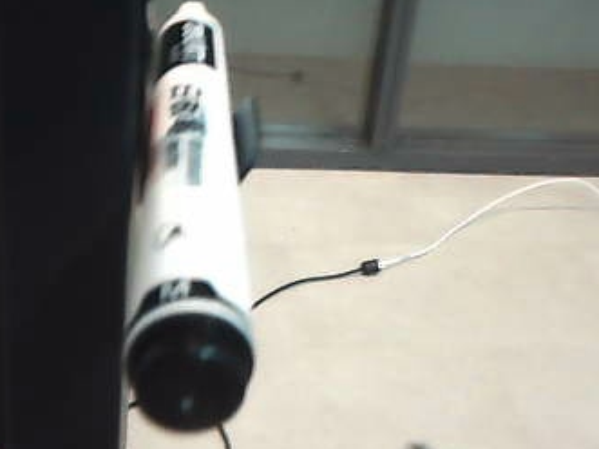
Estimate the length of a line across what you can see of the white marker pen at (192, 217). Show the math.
Actual size ≈ 1.6 cm
Endpoints: (133, 217), (244, 218)
Size in pixels = √((244 - 133)² + (218 - 217)²) = 111 px
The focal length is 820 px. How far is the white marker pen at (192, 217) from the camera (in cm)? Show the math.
Distance = focal length · actual size / size in pixels = 820 · 1.6 / 111 = 11.8 cm
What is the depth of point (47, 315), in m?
0.136
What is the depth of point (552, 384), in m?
1.365
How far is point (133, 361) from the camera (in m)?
0.095
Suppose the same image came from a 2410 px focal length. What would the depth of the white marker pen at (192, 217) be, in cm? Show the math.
Distance = focal length · actual size / size in pixels = 2410 · 1.6 / 111 = 34.7 cm
